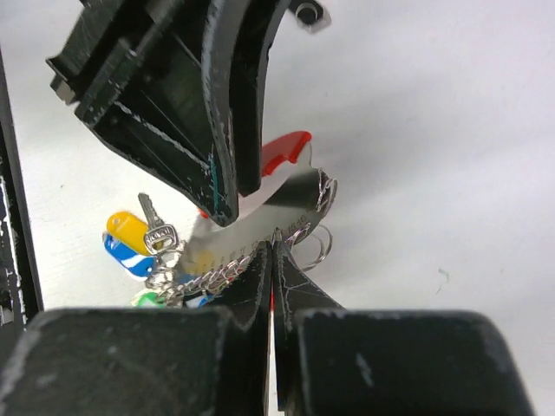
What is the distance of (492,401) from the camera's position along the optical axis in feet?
0.097

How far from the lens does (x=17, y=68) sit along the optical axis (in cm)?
30.4

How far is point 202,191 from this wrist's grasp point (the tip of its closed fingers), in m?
0.046

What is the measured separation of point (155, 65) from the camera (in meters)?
0.131

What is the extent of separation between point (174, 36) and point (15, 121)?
0.259m

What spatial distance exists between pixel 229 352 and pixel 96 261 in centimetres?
27.4

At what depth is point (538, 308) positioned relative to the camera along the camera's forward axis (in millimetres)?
239

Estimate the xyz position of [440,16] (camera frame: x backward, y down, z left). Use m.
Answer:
(-0.281, -0.161, -0.137)

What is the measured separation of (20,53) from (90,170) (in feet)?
0.448

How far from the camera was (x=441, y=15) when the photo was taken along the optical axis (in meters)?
0.281

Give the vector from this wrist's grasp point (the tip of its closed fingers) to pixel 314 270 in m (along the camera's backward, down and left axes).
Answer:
(-0.106, 0.030, -0.030)

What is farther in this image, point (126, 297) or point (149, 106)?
point (126, 297)

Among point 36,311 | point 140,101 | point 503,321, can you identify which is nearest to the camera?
point 140,101

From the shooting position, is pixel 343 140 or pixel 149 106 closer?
pixel 149 106

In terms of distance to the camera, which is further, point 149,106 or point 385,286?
point 385,286

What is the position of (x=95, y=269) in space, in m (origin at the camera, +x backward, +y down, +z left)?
(-0.269, 0.048, 0.145)

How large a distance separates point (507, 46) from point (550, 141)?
0.085m

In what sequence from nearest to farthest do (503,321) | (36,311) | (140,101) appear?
(140,101), (503,321), (36,311)

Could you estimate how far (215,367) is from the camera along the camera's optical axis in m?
0.031

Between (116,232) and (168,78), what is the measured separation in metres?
0.172

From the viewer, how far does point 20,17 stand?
31.2cm

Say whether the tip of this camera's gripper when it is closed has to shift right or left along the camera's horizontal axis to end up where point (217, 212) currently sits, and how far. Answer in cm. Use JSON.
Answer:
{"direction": "left", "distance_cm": 2.9}

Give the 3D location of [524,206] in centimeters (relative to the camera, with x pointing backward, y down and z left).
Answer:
(-25.1, -0.2, -18.5)

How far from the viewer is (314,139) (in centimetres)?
27.2

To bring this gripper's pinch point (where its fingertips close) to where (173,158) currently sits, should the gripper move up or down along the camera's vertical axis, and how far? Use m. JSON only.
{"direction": "up", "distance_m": 0.041}

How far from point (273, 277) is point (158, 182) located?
201mm

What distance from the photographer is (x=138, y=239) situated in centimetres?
26.6
